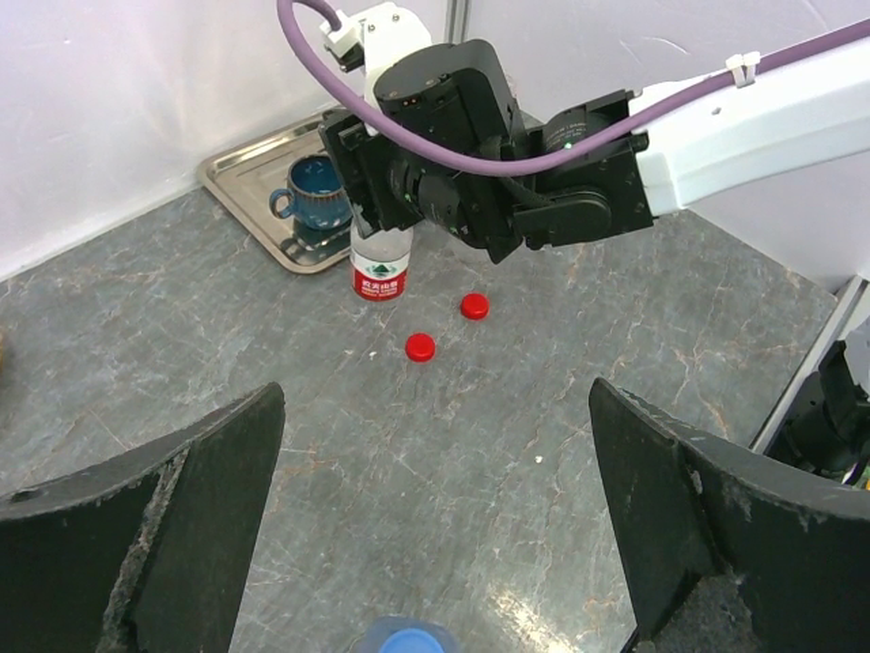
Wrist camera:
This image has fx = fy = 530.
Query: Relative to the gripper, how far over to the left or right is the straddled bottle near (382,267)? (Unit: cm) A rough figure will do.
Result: 6cm to the left
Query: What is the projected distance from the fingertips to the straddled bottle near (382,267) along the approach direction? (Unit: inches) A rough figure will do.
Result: 12in
